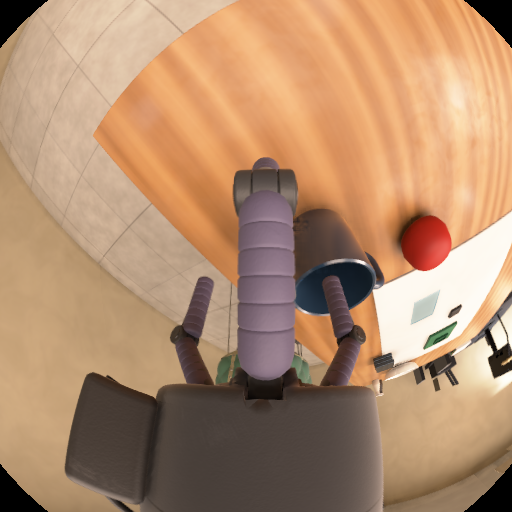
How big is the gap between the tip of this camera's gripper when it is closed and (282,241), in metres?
0.09

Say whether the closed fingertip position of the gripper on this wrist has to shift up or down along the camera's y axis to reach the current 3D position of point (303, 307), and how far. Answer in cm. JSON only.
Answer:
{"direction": "down", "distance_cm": 5.8}

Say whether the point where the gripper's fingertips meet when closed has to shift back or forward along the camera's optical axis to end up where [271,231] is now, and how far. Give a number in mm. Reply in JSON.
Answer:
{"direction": "back", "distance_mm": 90}

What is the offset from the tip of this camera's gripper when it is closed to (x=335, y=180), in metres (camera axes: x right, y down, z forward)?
(0.082, -0.084, 0.070)

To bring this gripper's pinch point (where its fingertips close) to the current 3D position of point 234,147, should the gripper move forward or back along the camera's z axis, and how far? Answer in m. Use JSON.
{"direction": "forward", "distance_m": 0.052}

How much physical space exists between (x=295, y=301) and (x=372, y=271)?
82 millimetres

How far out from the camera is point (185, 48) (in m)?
0.11

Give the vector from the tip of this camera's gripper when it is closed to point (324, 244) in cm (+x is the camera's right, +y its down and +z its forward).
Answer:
(5.5, -0.9, 4.1)

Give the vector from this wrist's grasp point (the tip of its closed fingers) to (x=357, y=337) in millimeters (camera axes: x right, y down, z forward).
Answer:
(54, 52, -29)

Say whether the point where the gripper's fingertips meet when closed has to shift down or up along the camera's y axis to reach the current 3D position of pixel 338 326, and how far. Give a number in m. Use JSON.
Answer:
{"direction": "down", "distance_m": 0.046}

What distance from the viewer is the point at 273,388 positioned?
0.129 ft

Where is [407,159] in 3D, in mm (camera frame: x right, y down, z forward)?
(183, -116, 171)

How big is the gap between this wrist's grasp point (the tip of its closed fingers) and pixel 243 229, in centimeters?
8.8

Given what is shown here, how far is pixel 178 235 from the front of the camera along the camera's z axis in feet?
4.54

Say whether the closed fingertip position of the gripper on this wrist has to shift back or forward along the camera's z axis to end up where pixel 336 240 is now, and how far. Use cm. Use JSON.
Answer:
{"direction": "forward", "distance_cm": 4.1}

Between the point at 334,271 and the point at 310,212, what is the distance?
3.39 inches

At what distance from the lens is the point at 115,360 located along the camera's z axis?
4.586 ft

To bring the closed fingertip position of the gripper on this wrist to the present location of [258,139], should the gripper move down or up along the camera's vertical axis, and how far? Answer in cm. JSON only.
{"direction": "up", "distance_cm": 11.7}

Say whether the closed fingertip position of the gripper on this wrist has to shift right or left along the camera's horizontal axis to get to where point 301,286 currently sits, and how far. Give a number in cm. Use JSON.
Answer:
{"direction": "right", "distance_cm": 4.6}

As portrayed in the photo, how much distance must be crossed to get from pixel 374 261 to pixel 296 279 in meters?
0.13
